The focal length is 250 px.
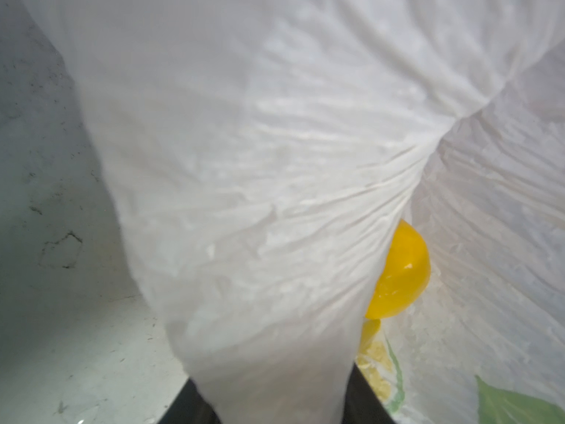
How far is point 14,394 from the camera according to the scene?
144 millimetres

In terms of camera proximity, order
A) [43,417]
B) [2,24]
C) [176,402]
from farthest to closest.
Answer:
[2,24] > [43,417] > [176,402]

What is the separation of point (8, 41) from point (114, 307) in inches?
7.56

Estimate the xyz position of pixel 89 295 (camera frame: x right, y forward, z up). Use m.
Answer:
(-0.132, 0.168, -0.053)

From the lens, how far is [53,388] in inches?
5.98

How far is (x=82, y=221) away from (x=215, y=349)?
160 mm

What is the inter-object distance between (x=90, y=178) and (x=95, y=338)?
10.5 cm

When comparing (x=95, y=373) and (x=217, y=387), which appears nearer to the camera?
(x=217, y=387)

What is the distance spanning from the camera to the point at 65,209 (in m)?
0.170

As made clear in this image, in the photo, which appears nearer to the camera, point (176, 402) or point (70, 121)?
point (176, 402)

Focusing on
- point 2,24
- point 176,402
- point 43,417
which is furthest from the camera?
point 2,24

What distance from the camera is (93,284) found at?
6.69 inches

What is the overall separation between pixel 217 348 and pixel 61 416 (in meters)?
0.162

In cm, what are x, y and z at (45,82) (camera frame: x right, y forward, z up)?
(-17.3, 17.7, 8.8)

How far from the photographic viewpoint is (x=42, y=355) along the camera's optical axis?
0.152 meters

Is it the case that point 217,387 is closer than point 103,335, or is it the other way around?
point 217,387

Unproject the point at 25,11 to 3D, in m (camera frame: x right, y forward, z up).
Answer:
(-0.191, 0.179, 0.139)

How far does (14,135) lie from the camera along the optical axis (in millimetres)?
164

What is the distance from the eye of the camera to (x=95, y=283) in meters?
0.170

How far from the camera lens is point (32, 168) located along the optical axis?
0.166m

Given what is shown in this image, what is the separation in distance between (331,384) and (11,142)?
234 mm

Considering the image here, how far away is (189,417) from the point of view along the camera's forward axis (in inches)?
2.37

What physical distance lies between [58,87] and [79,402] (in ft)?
0.672
